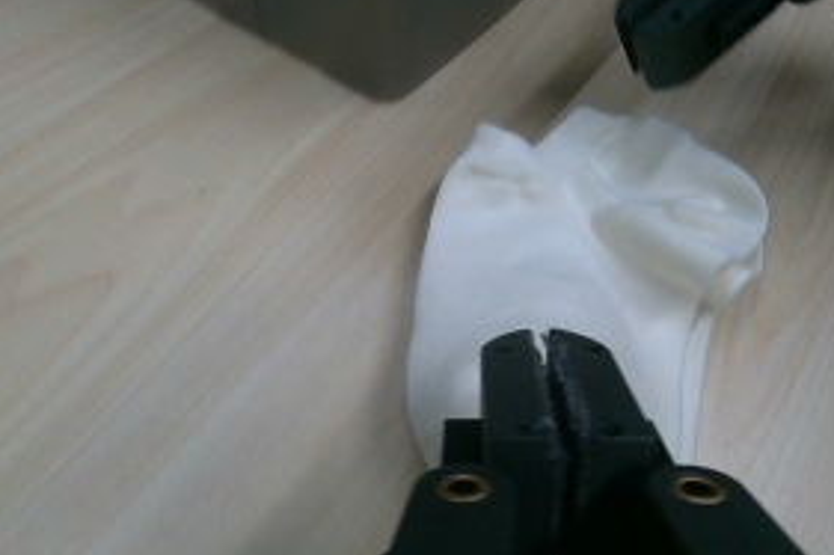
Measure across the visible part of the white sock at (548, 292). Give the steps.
Actual span ≈ 8.5 cm
Opposite edges: (423, 275), (711, 316)
Apparent span = √((711 - 423)² + (316 - 275)²) = 291 px
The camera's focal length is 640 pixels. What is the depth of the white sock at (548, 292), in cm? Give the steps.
Depth = focal length · actual span / apparent span = 640 · 8.5 / 291 = 18.7 cm
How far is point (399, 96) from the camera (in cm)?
22.4
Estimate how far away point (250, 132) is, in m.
0.206
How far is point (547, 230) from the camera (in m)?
0.185
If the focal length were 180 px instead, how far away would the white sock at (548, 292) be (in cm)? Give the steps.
Depth = focal length · actual span / apparent span = 180 · 8.5 / 291 = 5.3 cm
